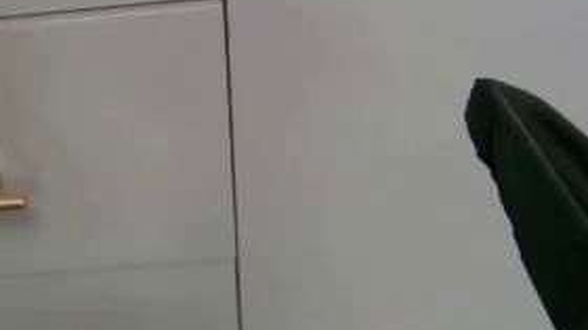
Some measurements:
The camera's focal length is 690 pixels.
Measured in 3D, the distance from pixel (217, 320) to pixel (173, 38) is 30 cm.
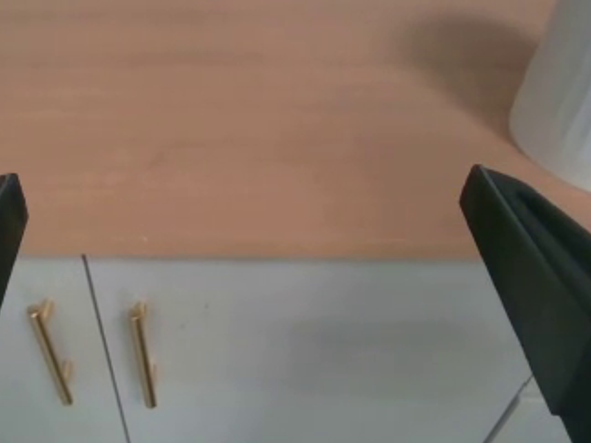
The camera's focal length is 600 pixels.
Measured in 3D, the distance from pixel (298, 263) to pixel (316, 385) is 21 cm.
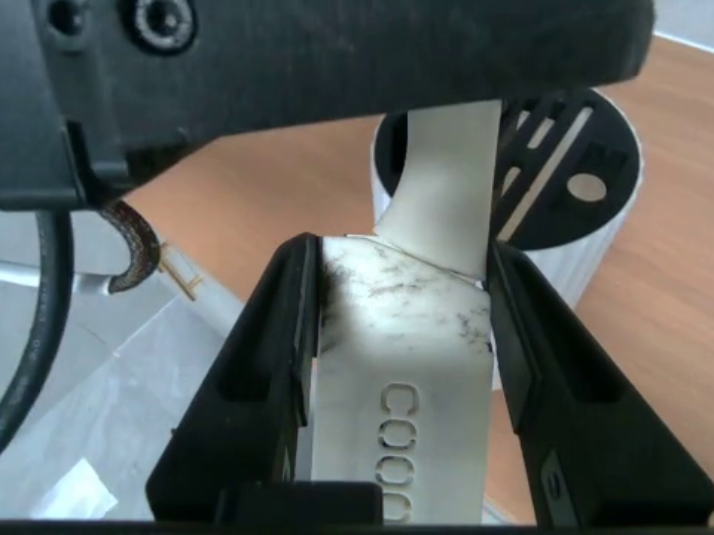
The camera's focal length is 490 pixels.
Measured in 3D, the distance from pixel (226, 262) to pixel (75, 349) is 94 cm.
